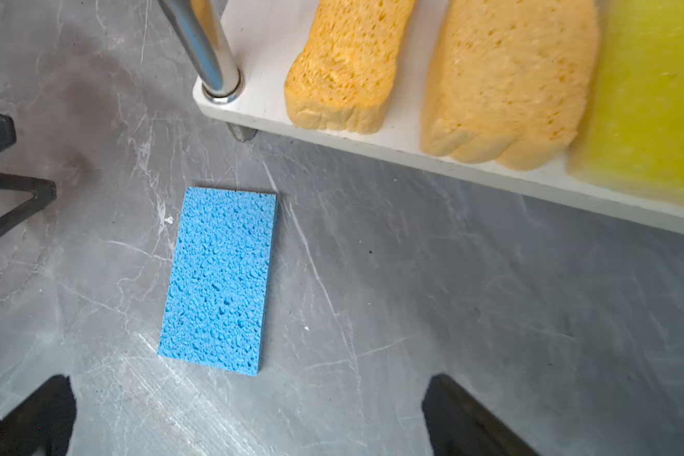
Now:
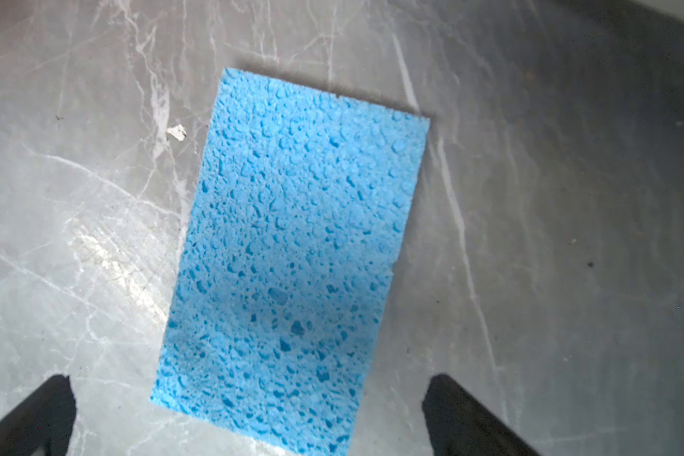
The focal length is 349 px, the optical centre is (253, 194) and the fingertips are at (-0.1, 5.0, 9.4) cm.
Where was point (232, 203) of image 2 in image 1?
[193, 245]
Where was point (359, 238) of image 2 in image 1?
[251, 252]
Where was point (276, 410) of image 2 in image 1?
[219, 347]
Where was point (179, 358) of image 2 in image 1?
[171, 327]
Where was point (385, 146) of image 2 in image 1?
[258, 208]
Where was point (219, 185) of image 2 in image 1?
[187, 238]
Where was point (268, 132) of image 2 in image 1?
[206, 211]
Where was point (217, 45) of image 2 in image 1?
[186, 178]
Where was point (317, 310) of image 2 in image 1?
[235, 291]
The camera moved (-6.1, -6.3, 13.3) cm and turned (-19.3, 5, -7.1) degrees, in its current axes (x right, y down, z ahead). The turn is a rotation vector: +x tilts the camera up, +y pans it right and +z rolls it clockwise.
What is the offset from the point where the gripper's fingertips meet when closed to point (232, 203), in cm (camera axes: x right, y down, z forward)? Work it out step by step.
In image 1: (193, 245)
Lens distortion: small
Corrected for the turn = (193, 245) rotated by (19.3, -5, 7.1) degrees = (161, 116)
Disparity in y = 116 - 203 = -87 px
Pixels from centre = 116 - 194 = -78 px
Depth = (focal length * move down - pixels from centre * move ahead) / disparity = (349 * (-6.3) - (-78) * 13.3) / (-87) = (-2198.7 - (-1037.4)) / (-87) = -1161.3 / (-87) = 13.3 cm
Right of the camera = (x - centre x) * depth / focal length = (232 - 253) * 13.3 / 349 = -0.8 cm
Down from the camera = (y - centre y) * depth / focal length = (203 - 194) * 13.3 / 349 = 0.3 cm
Offset = (right, down, depth) - fingertips = (-0.8, 0.3, 13.3) - (-0.1, 5.0, 9.4) = (-0.7, -4.7, 3.9) cm
Would closing now pinch that exact spot? no
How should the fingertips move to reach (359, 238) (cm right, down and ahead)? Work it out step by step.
In image 1: (251, 252)
Lens distortion: small
Corrected for the turn = (251, 252) rotated by (19.3, -5, 7.1) degrees = (220, 131)
Disparity in x = 220 - 359 = -139 px
Pixels from centre = 220 - 253 = -33 px
Depth = (focal length * move right - pixels from centre * move ahead) / disparity = (349 * (-6.1) - (-33) * 13.3) / (-139) = (-2128.9 - (-438.9)) / (-139) = -1690 / (-139) = 12.2 cm
Right of the camera = (x - centre x) * depth / focal length = (359 - 253) * 12.2 / 349 = 3.7 cm
Down from the camera = (y - centre y) * depth / focal length = (238 - 194) * 12.2 / 349 = 1.5 cm
Offset = (right, down, depth) - fingertips = (3.7, 1.5, 12.2) - (-0.1, 5.0, 9.4) = (3.8, -3.5, 2.8) cm
Would closing now pinch that exact spot? no
